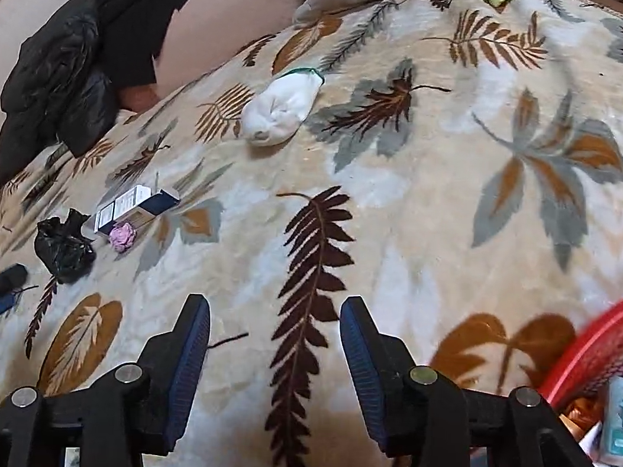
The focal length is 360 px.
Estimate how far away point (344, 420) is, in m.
0.184
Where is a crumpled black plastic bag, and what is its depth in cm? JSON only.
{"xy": [65, 248], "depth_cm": 39.9}
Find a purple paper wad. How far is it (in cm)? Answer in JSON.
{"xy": [123, 237], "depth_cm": 39.0}
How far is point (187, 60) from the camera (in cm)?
69.5
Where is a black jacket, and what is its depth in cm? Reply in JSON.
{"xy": [73, 80], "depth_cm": 64.9}
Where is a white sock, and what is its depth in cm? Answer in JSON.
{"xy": [280, 109], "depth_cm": 36.0}
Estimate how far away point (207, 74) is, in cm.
66.0
